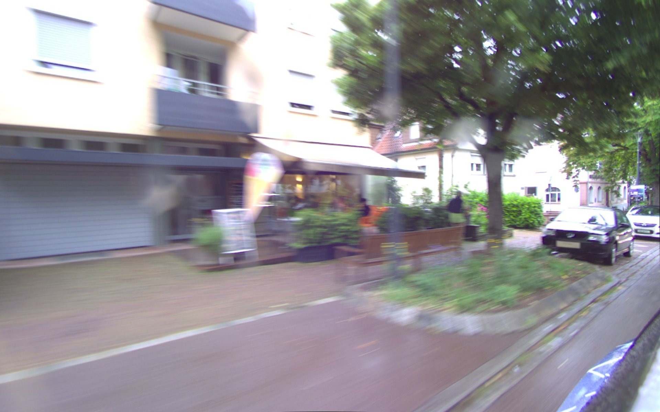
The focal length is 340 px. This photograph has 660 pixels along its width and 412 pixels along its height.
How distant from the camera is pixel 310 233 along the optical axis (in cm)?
773

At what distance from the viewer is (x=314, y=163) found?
8.64m

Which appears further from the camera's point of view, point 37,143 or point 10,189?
point 37,143

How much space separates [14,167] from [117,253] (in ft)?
9.36

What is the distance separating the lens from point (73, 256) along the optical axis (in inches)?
318

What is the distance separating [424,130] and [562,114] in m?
3.50

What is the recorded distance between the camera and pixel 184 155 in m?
10.5

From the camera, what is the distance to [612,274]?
685 centimetres

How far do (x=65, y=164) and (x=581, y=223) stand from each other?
41.9ft

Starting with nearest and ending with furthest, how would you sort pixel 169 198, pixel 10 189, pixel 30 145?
pixel 10 189 < pixel 30 145 < pixel 169 198

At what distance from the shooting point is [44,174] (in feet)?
26.5

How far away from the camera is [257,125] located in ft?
32.8

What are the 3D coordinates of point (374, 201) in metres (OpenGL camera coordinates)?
(2.13, 0.03, -14.82)

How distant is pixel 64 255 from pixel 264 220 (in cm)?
613

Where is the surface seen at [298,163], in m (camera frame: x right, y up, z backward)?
(-0.87, 1.19, -10.90)

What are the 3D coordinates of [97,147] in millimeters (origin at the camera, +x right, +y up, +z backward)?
(-6193, 1421, -9255)

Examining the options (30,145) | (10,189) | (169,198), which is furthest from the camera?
(169,198)

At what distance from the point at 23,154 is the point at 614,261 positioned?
1342 centimetres

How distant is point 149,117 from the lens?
9106 mm

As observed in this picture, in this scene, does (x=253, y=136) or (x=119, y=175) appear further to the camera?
(x=253, y=136)

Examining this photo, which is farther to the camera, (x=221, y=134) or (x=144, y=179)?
(x=221, y=134)

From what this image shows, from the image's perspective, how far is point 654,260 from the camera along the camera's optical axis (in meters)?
9.15

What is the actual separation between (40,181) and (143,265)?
141 inches
